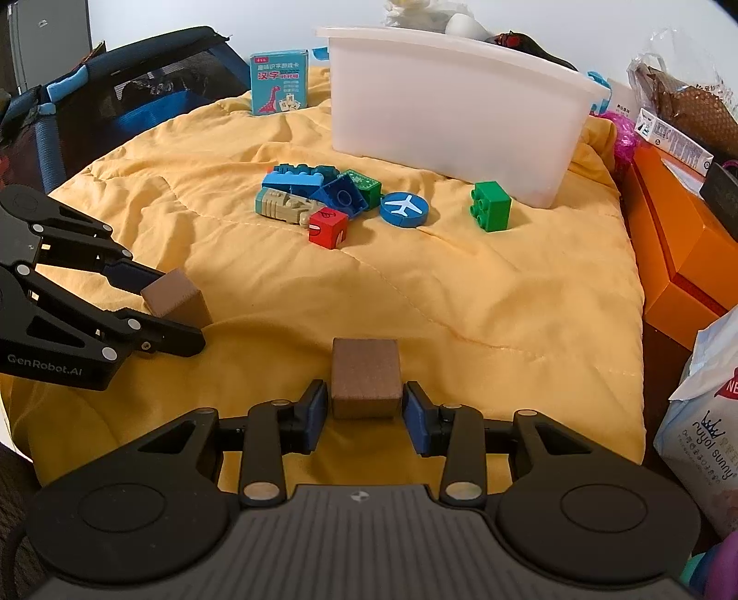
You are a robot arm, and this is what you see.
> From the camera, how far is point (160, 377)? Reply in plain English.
I'd say 0.153 m.
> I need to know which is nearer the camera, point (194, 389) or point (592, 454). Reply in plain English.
Point (592, 454) is closer.
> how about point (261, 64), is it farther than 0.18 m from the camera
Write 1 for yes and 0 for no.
1
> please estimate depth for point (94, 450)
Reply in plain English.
Its depth is about 0.118 m.
